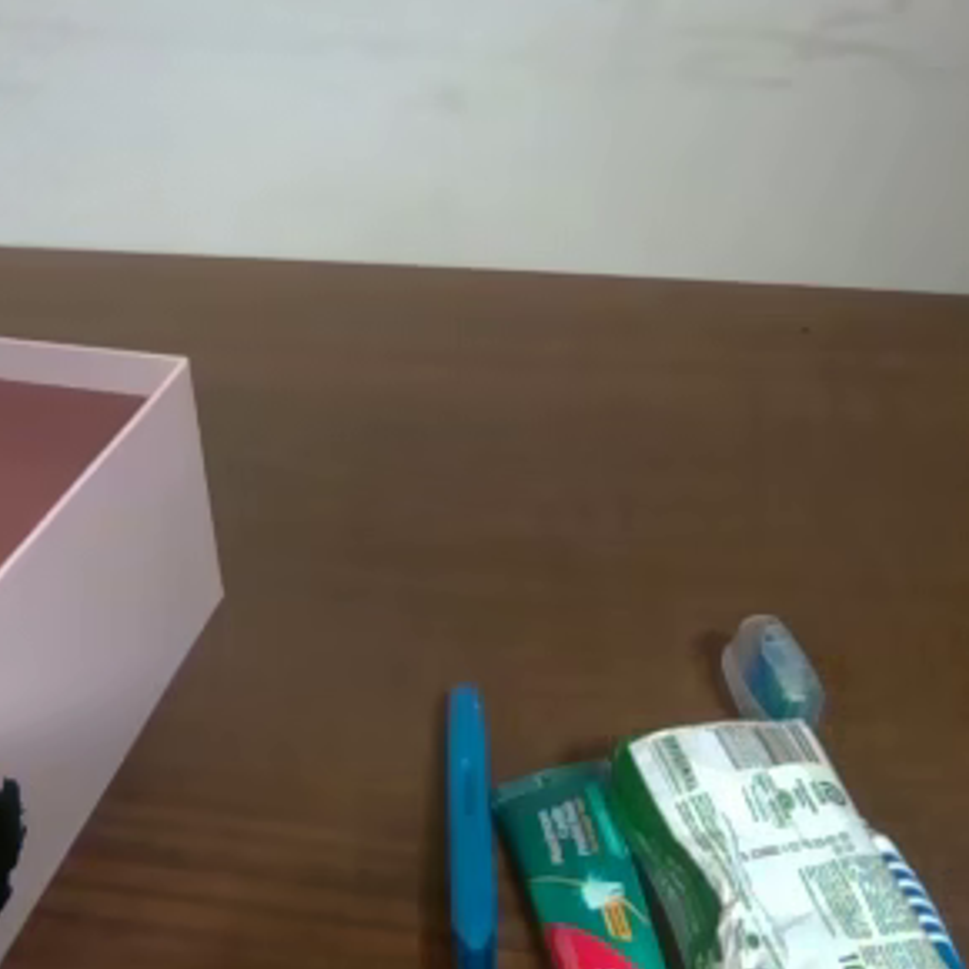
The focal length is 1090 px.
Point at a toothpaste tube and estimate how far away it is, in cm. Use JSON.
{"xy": [566, 847], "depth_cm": 27.2}
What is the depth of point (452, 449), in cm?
46.0
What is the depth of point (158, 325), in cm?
55.7
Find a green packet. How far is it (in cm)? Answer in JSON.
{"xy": [796, 903], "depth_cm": 23.9}
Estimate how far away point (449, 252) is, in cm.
62.4
